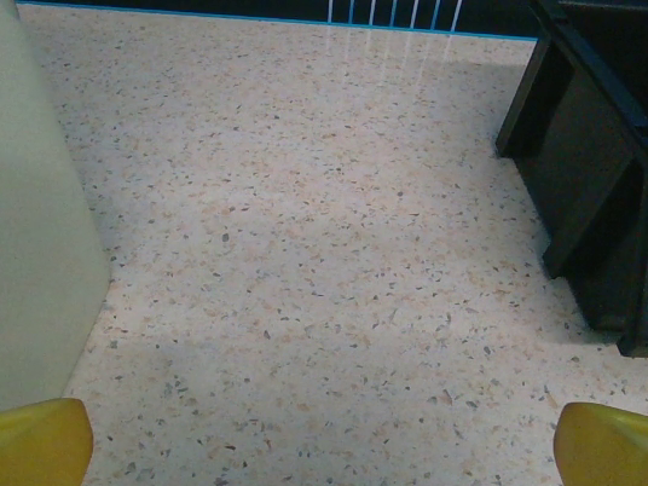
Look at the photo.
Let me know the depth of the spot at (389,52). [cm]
36.8 centimetres
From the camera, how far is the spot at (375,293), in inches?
8.2 inches
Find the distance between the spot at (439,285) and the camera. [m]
0.213 metres
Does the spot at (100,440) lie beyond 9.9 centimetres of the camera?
yep
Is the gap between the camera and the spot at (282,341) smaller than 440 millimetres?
yep
